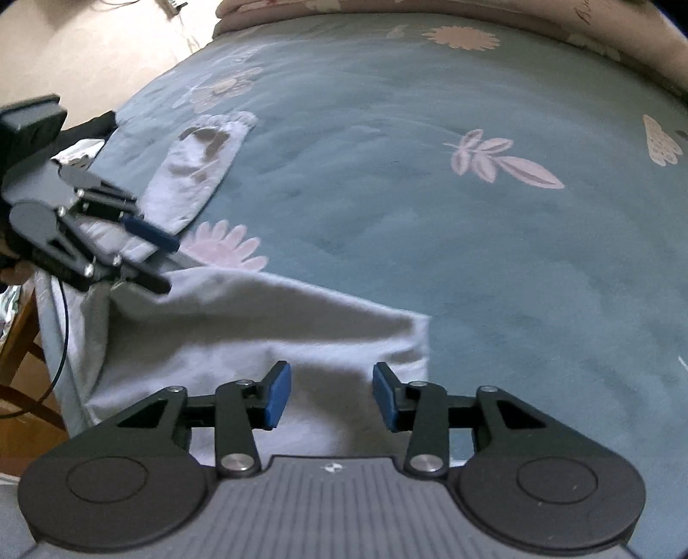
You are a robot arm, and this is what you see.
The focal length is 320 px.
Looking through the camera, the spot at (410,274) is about 240 millimetres away.
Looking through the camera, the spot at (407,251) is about 250 millimetres away.
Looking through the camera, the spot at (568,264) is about 204 millimetres away.
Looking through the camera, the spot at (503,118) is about 296 millimetres away.
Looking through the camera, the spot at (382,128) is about 331 millimetres away.
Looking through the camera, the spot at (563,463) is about 48 millimetres away.
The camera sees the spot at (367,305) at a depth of 211 millimetres.
